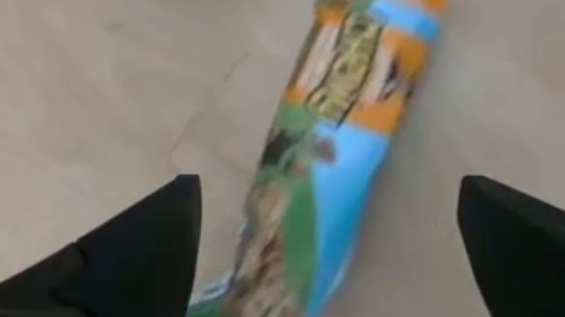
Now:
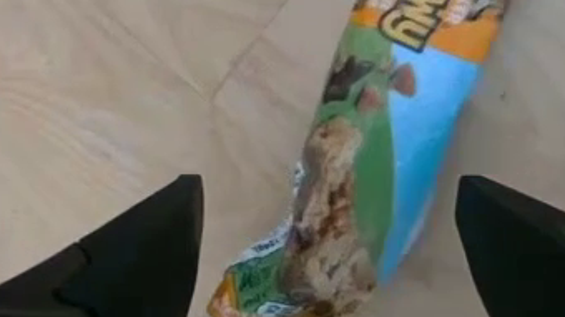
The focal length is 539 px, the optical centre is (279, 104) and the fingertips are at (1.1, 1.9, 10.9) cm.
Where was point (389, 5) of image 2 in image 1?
[314, 86]
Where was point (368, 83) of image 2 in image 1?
[296, 152]
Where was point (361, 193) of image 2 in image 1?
[288, 247]
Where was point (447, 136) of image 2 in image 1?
[363, 199]
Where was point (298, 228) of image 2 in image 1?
[237, 276]
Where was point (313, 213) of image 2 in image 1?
[249, 263]
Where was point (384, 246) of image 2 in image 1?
[310, 291]
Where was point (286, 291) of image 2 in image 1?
out of view
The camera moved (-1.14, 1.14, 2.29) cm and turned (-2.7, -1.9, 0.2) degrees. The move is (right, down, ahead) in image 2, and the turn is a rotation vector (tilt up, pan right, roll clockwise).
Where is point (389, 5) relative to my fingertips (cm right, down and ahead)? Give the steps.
Same point in image 1: (314, 86)
Lens distortion: small
With the camera's turn undone = (314, 86) rotated by (2.7, 1.9, -0.2) degrees = (332, 60)
Shift in x = 332 − 389 = -57 px
Pixels from centre = 332 − 279 = 53 px
Depth = (focal length × move right − pixels from centre × move ahead) / shift = (539 × (-1.14) − 53 × 2.29) / (-57) = (-614.46 − 121.37) / (-57) = -735.83 / (-57) = 12.9 cm
Right of the camera = (x − centre x) × depth / focal length = (389 − 279) × 12.9 / 539 = 2.6 cm
Down from the camera = (y − centre y) × depth / focal length = (5 − 104) × 12.9 / 539 = -2.4 cm
From the fingertips = (right, down, depth) − fingertips = (2.6, -2.4, 12.9) − (1.1, 1.9, 10.9) = (1.5, -4.3, 2.0) cm
Would the fingertips close on that exact spot? no
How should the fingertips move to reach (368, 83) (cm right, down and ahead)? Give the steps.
Same point in image 1: (296, 152)
Lens distortion: small
With the camera's turn undone = (296, 152) rotated by (2.7, 1.9, -0.2) degrees = (314, 126)
Shift in x = 314 − 368 = -54 px
Pixels from centre = 314 − 279 = 35 px
Depth = (focal length × move right − pixels from centre × move ahead) / shift = (539 × (-1.14) − 35 × 2.29) / (-54) = (-614.46 − 80.15) / (-54) = -694.61 / (-54) = 12.9 cm
Right of the camera = (x − centre x) × depth / focal length = (368 − 279) × 12.9 / 539 = 2.1 cm
Down from the camera = (y − centre y) × depth / focal length = (83 − 104) × 12.9 / 539 = -0.5 cm
From the fingertips = (right, down, depth) − fingertips = (2.1, -0.5, 12.9) − (1.1, 1.9, 10.9) = (1.0, -2.4, 2.0) cm
Would the fingertips close on that exact spot? no
